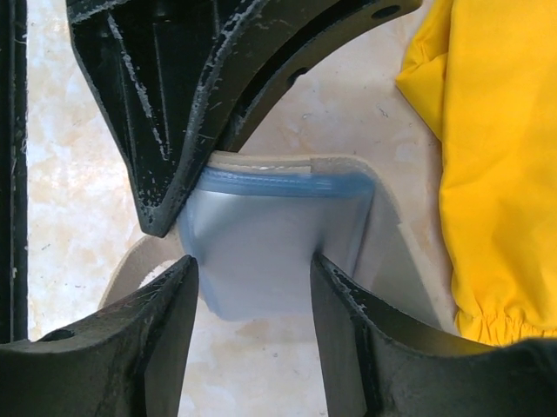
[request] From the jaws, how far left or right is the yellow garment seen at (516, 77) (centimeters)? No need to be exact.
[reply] right: 15
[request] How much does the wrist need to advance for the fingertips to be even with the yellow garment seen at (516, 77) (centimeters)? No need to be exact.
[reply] 11
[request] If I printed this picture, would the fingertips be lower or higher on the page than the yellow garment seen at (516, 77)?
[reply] lower
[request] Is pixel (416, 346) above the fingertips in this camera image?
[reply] no
